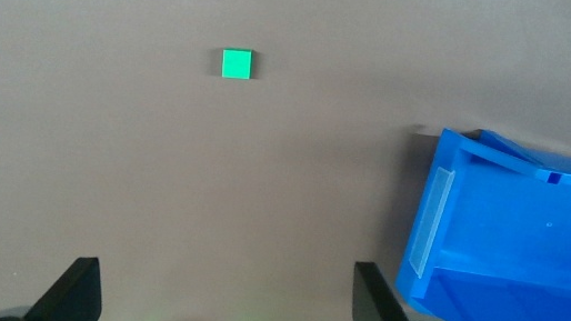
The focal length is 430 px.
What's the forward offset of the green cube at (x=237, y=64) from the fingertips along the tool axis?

~402 mm.

